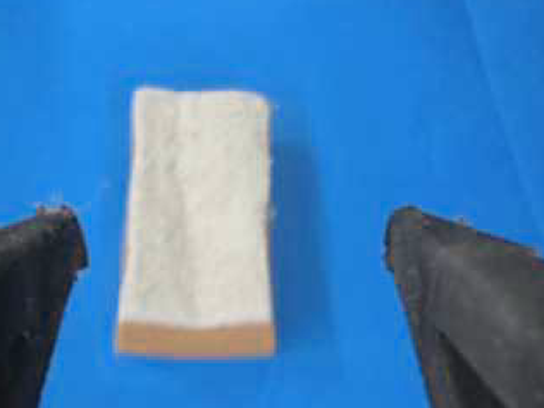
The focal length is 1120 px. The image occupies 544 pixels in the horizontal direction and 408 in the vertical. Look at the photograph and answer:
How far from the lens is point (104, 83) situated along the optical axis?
0.47 meters

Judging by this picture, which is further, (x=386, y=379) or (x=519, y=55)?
(x=519, y=55)

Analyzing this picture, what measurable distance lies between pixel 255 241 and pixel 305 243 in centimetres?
3.4

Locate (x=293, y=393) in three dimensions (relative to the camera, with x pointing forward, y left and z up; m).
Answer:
(0.403, -0.008, -0.068)

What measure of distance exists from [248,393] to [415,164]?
123 millimetres

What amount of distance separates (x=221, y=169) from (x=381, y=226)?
6.8 cm

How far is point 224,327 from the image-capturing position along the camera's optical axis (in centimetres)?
39.3

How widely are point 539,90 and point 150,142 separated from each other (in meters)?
0.17

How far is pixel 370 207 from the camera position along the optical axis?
0.45m

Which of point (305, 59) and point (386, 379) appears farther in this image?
point (305, 59)

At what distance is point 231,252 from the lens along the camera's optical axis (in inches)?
15.97

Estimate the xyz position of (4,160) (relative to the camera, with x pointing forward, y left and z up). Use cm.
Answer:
(45.0, 10.8, 1.7)

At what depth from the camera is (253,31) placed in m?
0.49

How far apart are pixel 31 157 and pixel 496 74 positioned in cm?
20.2

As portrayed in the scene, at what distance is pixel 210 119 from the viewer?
441mm

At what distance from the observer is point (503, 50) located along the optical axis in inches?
19.53

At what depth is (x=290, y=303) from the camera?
422 millimetres

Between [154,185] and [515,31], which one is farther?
[515,31]

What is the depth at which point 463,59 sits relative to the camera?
492 mm

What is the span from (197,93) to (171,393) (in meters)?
0.12

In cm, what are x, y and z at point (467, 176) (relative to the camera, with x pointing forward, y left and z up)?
(45.9, -8.0, 1.1)
